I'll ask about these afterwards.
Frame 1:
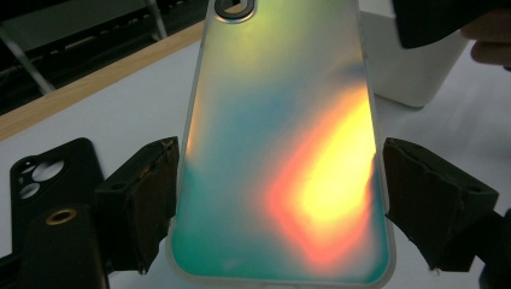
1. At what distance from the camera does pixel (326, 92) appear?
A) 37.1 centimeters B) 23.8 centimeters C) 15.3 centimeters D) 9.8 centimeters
D)
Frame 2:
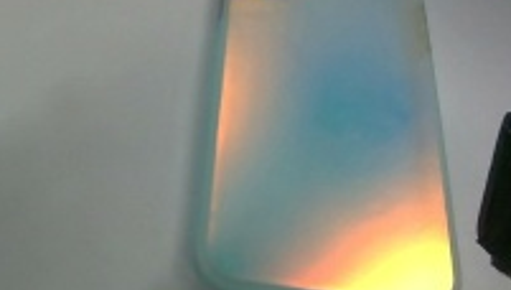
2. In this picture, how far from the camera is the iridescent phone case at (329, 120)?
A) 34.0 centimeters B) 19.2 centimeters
B)
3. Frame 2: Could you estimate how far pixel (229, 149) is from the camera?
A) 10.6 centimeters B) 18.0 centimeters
B)
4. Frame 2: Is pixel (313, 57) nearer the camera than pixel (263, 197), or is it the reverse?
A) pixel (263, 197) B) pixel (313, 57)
A)
